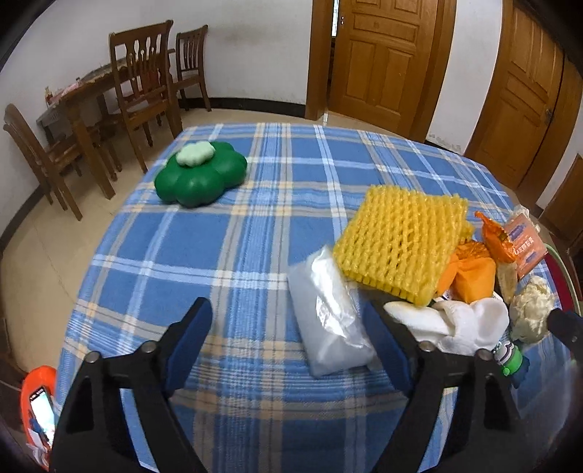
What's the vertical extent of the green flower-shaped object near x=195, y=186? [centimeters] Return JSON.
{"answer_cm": 2.7}
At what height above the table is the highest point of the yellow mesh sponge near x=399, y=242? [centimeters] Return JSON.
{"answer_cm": 6.3}
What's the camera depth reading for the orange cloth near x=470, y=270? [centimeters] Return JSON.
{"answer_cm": 10.9}
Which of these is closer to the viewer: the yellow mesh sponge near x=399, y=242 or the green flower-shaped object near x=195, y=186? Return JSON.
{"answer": "yellow mesh sponge"}
